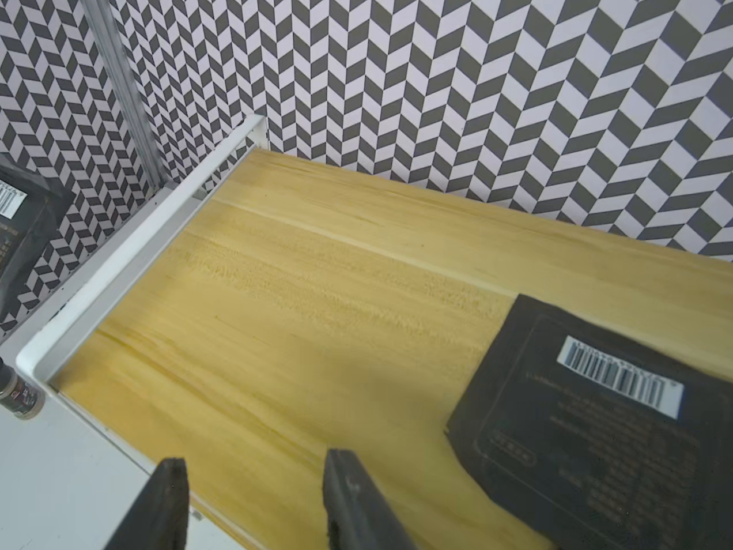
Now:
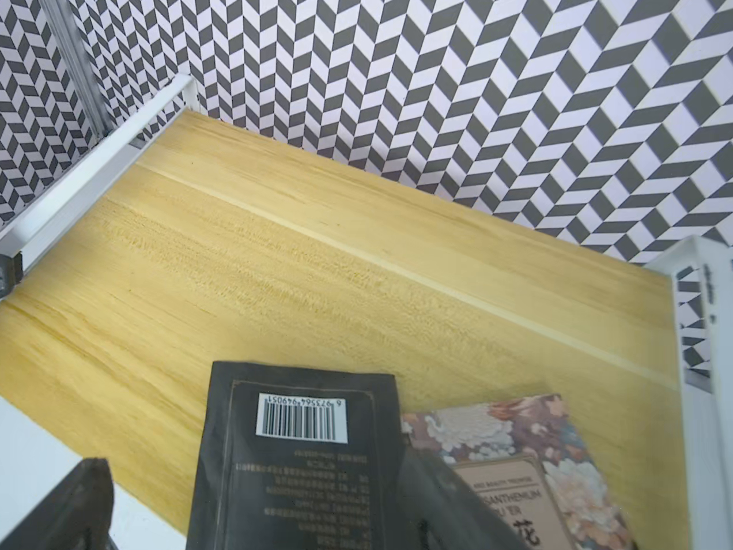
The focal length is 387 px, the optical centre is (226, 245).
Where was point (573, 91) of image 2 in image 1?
[655, 104]
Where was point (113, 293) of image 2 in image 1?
[200, 320]
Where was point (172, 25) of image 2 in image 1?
[225, 79]
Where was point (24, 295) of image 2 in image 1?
[116, 323]
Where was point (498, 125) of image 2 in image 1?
[571, 146]
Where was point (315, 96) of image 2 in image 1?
[369, 133]
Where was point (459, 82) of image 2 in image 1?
[523, 107]
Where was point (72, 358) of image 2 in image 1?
[166, 384]
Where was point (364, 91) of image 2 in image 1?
[420, 124]
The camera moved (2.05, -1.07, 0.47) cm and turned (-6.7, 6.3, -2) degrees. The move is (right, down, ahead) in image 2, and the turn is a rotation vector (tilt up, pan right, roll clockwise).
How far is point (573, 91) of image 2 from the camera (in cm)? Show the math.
Same point in image 1: (655, 104)
Lens distortion: small, but non-square pixels can throw off triangulation
Depth ≈ 35.3 cm
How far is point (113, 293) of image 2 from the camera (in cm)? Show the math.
Same point in image 1: (200, 320)
Lens distortion: small
Corrected for the turn = (200, 320) rotated by (6.7, -6.3, 2) degrees = (156, 273)
Shift in x = 156 - 113 = 43 px
Pixels from centre = 156 - 226 = -70 px
Depth = (focal length * move right - pixels from centre * move ahead) / shift = (387 * 2.05 - (-70) * 0.47) / 43 = (793.35 - (-32.9)) / 43 = 826.25 / 43 = 19.2 cm
